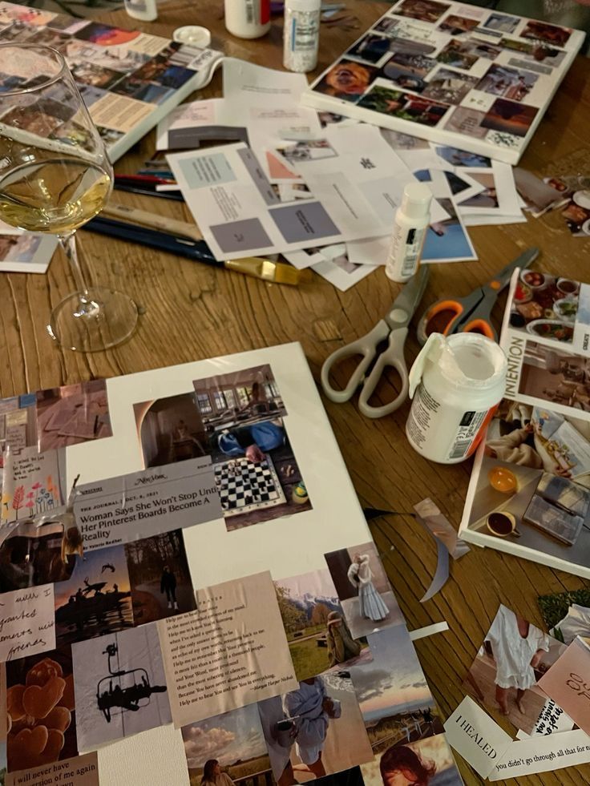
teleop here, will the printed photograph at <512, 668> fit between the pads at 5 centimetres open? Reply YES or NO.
NO
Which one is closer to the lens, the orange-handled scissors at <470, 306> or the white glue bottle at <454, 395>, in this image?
The white glue bottle
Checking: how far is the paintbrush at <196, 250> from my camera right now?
0.808 metres
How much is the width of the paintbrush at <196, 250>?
0.027 metres
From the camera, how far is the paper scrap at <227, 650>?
0.593 metres
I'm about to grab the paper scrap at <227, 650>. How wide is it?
0.085 metres
